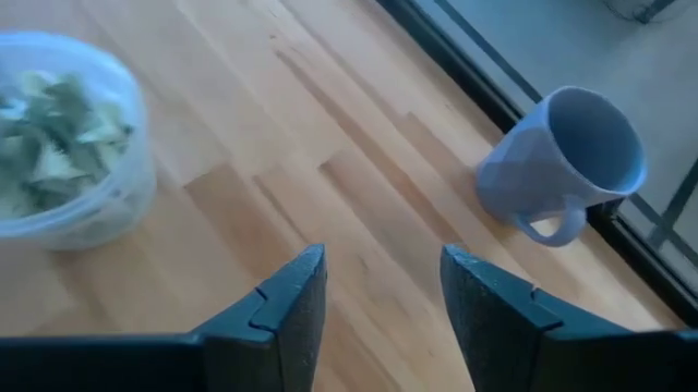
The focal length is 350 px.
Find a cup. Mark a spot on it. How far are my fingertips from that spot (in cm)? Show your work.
Where the fingertips would meet: at (388, 257), depth ≈ 10.9 cm
Cup: at (565, 163), depth ≈ 22.8 cm
Forward = object depth - fingertip depth = 22.8 - 10.9 = 11.9 cm
Right of the fingertips ≈ 12.6 cm
Down from the fingertips ≈ -4.0 cm
Distance = √(forward² + right² + down²) = √(11.9² + 12.6² + (-4.0)²) = 17.8 cm
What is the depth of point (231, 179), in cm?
26.5
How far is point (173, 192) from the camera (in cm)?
25.0
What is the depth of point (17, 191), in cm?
16.5
